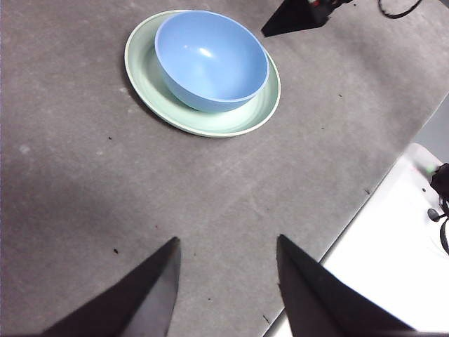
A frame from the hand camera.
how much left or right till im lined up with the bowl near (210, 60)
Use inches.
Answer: About 1.1 inches left, I think.
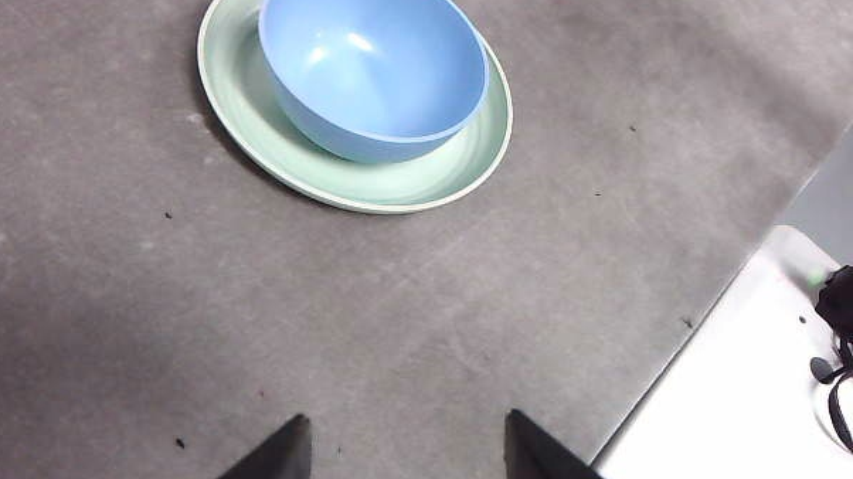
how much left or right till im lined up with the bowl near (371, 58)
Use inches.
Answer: About 1.1 inches left, I think.
